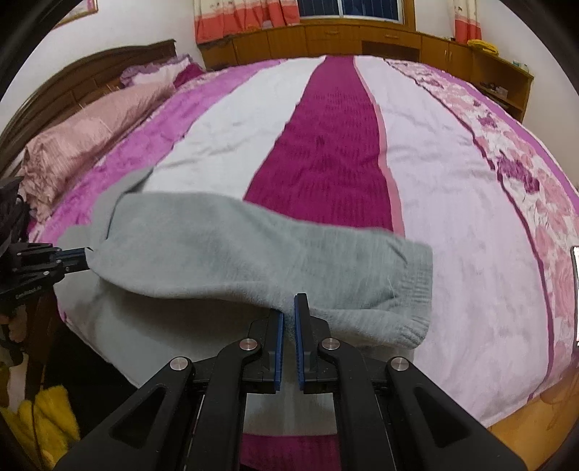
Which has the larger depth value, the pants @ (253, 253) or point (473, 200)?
point (473, 200)

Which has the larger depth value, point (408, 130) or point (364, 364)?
point (408, 130)

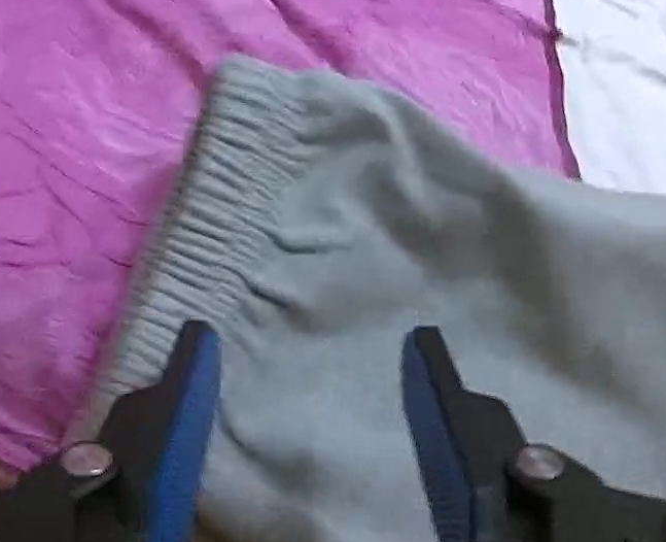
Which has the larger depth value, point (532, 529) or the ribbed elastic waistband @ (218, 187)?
the ribbed elastic waistband @ (218, 187)

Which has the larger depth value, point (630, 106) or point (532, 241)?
point (630, 106)

